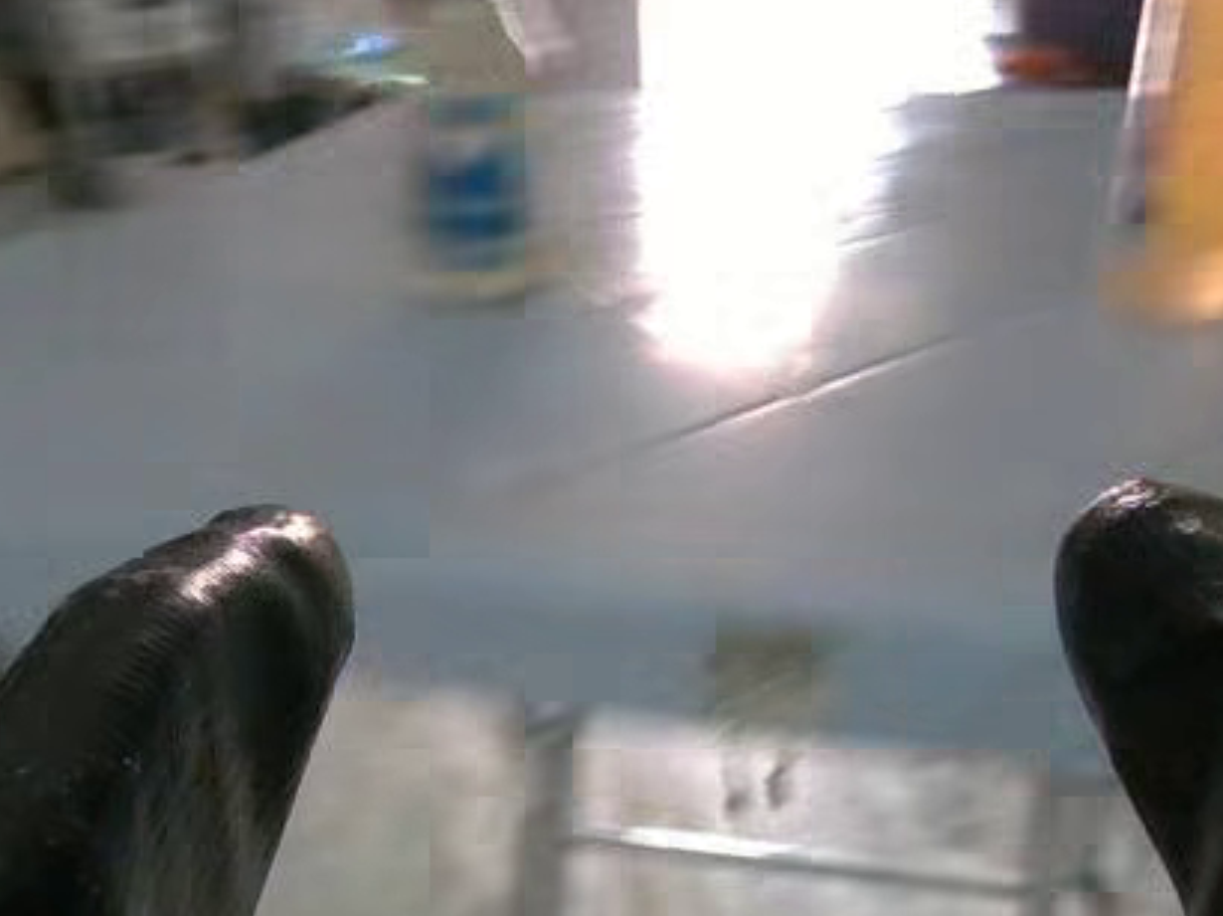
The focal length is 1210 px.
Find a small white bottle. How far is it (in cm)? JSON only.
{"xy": [478, 64], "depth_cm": 43.2}
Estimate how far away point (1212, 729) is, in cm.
7.8
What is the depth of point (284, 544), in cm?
9.3
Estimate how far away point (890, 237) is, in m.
0.569
